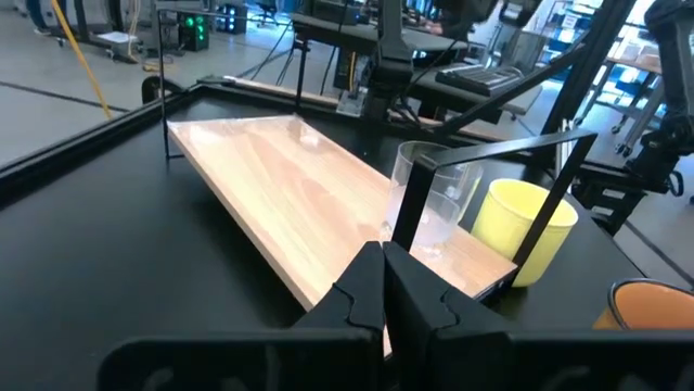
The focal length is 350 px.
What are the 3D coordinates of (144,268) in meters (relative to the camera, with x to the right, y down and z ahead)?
(-0.182, 0.062, 0.310)

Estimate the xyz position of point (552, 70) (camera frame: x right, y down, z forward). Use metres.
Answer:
(0.396, -0.252, 0.680)

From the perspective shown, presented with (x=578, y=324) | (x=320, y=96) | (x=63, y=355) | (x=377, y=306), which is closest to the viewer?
(x=377, y=306)

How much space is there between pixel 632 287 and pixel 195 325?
32.9 centimetres

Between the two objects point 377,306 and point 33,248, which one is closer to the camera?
point 377,306

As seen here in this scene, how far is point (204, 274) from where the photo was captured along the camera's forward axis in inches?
12.49

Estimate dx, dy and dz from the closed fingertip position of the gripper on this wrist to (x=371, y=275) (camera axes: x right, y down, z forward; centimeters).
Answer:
(-0.5, -0.2, -2.9)

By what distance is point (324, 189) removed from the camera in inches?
15.51

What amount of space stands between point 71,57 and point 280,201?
4.447 m

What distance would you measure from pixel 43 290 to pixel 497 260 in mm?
387

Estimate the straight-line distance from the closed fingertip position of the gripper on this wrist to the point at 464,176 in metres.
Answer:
0.217

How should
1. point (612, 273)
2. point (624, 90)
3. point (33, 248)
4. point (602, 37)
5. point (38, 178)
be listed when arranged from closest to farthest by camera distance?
1. point (33, 248)
2. point (38, 178)
3. point (612, 273)
4. point (602, 37)
5. point (624, 90)

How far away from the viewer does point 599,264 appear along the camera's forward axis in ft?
1.462

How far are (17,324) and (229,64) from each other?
4.516 m

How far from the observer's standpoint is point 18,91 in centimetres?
263.7

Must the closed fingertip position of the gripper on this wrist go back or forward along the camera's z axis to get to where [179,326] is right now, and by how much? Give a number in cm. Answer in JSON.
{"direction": "forward", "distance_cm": 15.7}

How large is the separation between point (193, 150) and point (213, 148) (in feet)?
0.077

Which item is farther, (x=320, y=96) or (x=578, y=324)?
(x=320, y=96)

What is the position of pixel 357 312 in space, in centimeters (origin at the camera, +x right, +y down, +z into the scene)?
(0.1, 2.0, 6.3)

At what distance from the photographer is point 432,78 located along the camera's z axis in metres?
1.031

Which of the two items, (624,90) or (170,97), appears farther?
(624,90)

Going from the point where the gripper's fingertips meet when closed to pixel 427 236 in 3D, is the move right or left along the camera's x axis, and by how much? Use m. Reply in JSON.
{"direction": "right", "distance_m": 0.064}

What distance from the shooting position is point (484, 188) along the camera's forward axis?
590mm

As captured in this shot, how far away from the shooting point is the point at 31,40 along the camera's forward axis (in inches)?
147.83

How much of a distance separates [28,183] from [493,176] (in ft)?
2.193

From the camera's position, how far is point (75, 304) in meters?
0.267

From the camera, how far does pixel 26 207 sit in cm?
34.8
